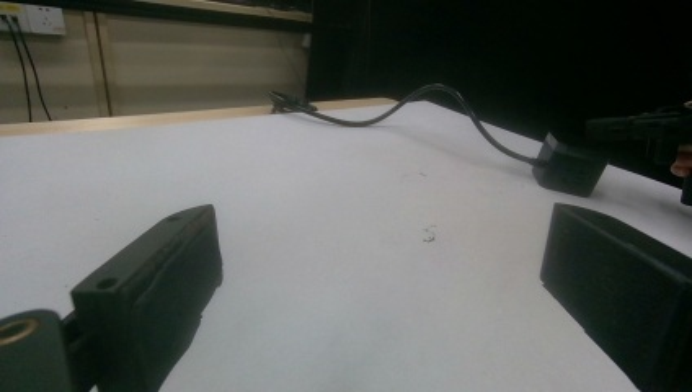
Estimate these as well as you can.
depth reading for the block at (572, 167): 40.3 cm
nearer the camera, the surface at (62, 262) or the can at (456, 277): can not found
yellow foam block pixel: yellow foam block not visible
